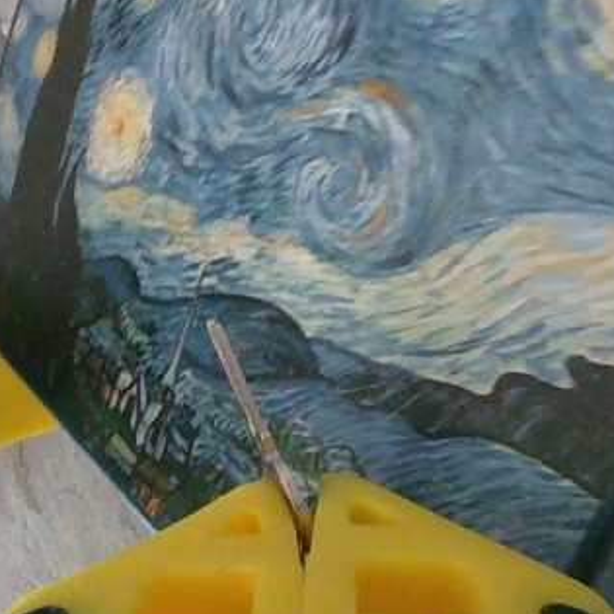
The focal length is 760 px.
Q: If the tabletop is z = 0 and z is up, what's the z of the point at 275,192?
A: Its height is 77mm.
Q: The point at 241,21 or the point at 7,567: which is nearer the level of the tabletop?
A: The point at 7,567 is lower.
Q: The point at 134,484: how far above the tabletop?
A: Its height is 75mm.
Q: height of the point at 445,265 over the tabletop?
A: Its height is 77mm.
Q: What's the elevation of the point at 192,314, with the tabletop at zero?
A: Its height is 76mm.
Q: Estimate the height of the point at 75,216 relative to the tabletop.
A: Its height is 75mm.
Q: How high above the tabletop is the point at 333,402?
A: It's 77mm up.
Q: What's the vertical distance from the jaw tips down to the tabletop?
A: I'd estimate 88mm.
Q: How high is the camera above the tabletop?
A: It's 161mm up.
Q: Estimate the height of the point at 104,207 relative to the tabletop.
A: Its height is 76mm.
